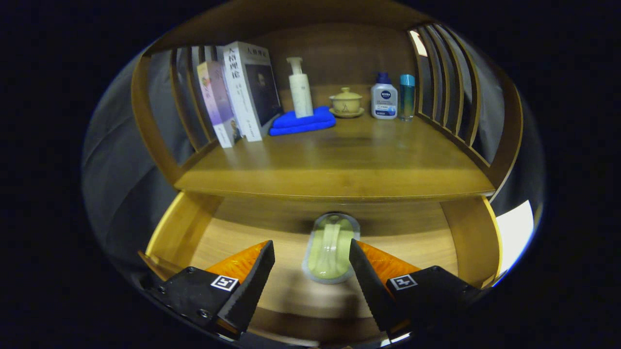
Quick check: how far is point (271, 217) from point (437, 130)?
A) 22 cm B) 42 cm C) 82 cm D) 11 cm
B
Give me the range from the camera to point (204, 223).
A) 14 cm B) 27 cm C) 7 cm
B
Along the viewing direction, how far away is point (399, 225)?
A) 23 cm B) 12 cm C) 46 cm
A
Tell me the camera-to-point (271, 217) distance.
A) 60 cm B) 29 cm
B
